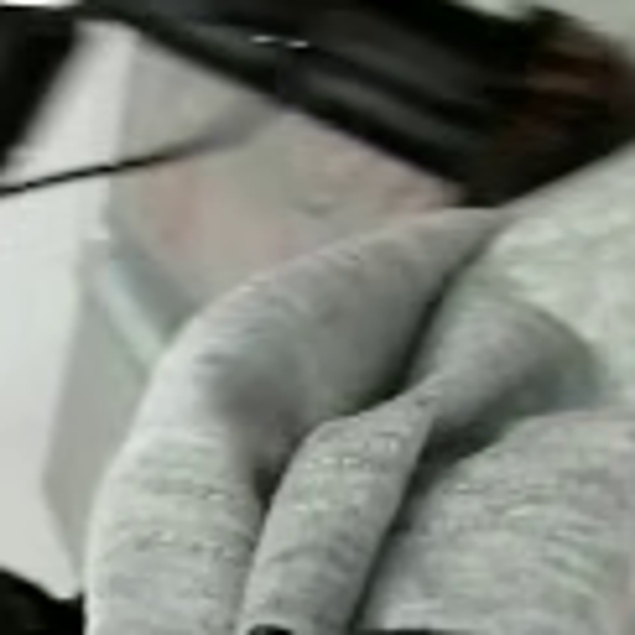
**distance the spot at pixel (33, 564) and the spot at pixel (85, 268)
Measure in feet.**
1.1 feet.

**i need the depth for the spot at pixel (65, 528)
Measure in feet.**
4.0 feet.

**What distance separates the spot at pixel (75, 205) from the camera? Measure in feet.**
4.1 feet.

